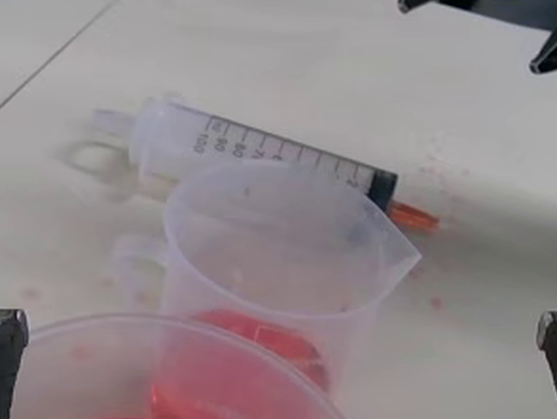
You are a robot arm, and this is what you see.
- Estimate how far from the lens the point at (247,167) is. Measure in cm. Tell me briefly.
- From the viewpoint of this photo, the point at (247,167) is 33.5cm away.
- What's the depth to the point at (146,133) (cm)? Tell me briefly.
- From where the picture was taken, the point at (146,133) is about 38.8cm away.
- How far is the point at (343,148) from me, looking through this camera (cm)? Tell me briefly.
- From the lens, the point at (343,148) is about 45.6cm away.
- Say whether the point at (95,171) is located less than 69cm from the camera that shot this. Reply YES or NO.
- YES
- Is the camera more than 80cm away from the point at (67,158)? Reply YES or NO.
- NO
